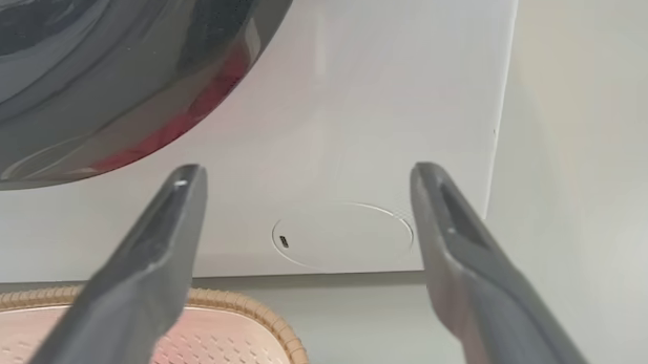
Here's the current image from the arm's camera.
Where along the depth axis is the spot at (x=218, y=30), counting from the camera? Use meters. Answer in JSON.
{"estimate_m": 0.23}
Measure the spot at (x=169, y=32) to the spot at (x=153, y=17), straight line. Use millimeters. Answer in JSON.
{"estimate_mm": 10}
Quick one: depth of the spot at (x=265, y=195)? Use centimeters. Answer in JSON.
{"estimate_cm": 39}
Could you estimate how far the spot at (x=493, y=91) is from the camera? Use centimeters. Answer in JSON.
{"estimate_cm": 31}
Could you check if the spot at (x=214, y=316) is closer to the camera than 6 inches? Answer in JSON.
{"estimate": false}
